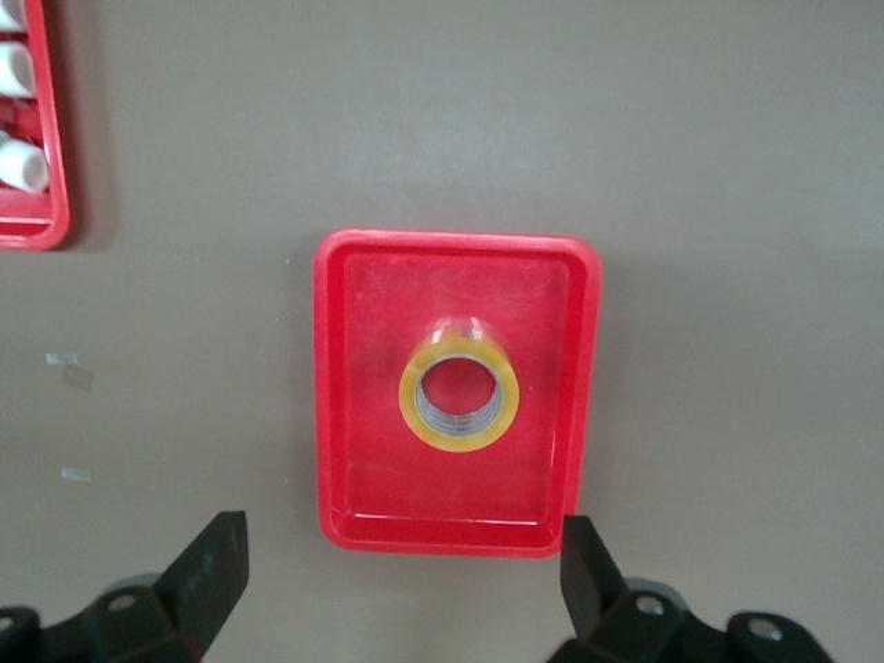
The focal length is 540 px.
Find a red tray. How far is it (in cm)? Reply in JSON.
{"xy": [397, 493], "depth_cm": 57.4}
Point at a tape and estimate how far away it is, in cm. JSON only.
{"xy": [459, 434], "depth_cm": 50.9}
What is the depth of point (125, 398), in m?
0.556
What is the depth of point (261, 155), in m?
0.497
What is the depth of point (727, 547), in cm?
58.3
